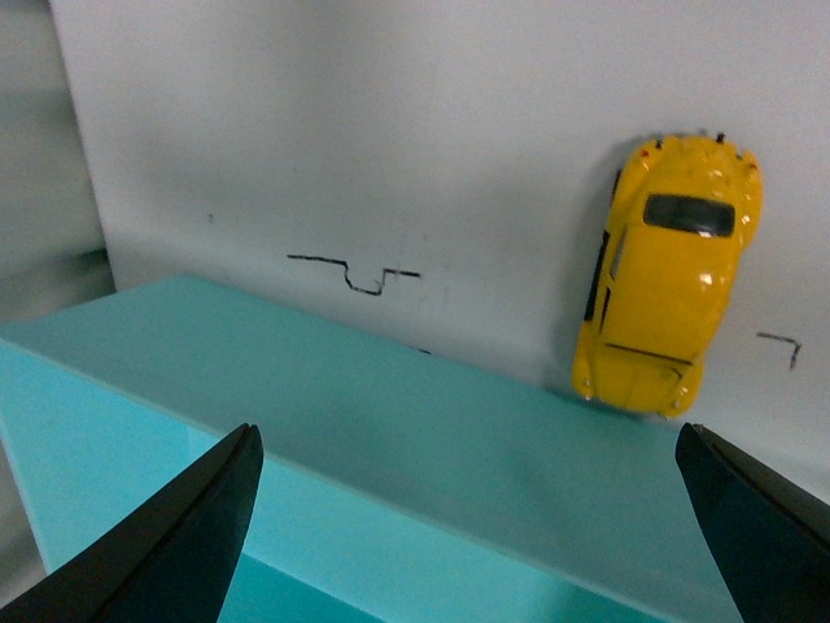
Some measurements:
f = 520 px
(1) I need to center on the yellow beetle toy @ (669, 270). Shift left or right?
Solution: right
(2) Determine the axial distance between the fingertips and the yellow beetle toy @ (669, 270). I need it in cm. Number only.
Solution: 7.6
